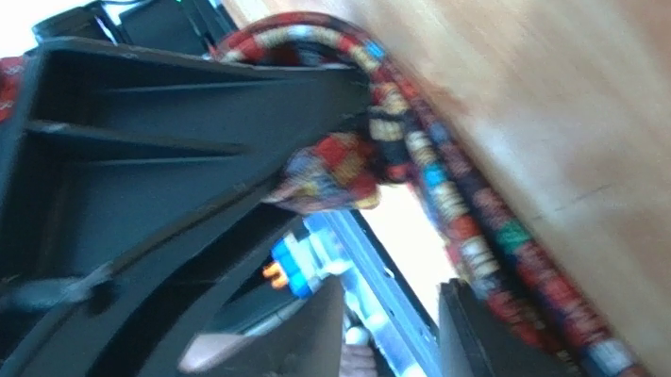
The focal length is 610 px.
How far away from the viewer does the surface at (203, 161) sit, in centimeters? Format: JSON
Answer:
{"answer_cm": 15.2}
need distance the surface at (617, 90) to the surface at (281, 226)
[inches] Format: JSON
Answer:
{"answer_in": 4.4}
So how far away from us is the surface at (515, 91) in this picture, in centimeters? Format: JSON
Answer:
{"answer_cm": 9.7}
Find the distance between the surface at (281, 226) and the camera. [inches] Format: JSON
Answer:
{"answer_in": 6.6}
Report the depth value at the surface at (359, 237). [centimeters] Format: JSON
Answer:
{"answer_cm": 39.7}
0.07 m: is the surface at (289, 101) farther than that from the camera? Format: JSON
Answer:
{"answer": true}
